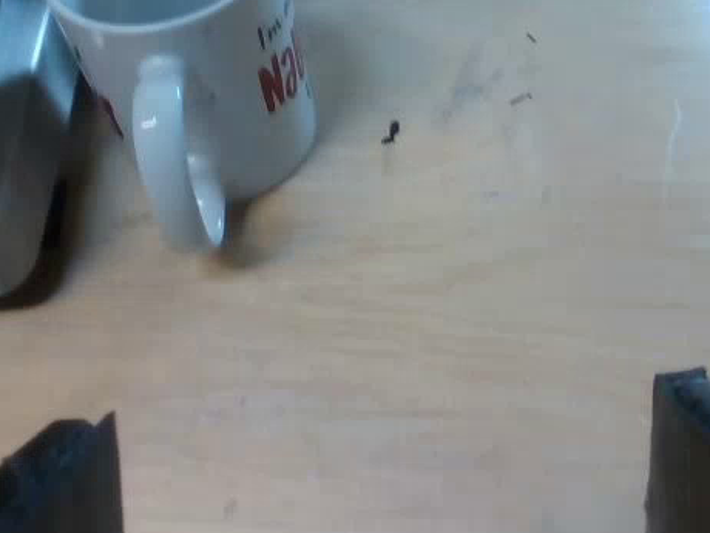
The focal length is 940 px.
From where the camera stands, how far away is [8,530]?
0.081 m

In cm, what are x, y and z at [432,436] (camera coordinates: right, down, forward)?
(2.6, 5.6, 31.2)

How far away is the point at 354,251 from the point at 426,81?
3.64 inches

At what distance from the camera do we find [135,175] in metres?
0.390

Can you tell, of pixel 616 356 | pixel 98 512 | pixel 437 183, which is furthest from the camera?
pixel 437 183

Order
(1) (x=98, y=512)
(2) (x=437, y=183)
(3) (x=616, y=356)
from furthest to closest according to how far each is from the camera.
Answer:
(2) (x=437, y=183), (3) (x=616, y=356), (1) (x=98, y=512)

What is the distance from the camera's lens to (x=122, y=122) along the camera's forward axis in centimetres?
34.2

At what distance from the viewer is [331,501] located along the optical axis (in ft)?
0.994

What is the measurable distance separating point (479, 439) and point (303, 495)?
2.35 inches

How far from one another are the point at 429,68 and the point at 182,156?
150mm

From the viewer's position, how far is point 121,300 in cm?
35.5

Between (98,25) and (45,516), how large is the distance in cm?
24.1

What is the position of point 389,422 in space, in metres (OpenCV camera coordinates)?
(0.012, 0.052, 0.316)

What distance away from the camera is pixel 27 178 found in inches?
13.53

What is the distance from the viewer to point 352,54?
417 mm

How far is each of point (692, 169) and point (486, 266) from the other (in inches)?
3.53

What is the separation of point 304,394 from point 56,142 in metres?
0.142

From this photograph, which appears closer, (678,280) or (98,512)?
(98,512)

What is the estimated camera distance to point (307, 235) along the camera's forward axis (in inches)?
14.31

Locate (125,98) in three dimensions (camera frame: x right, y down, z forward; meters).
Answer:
(-0.079, -0.058, 0.325)

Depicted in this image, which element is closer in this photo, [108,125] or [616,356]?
[616,356]

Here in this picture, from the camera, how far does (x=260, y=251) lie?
362mm
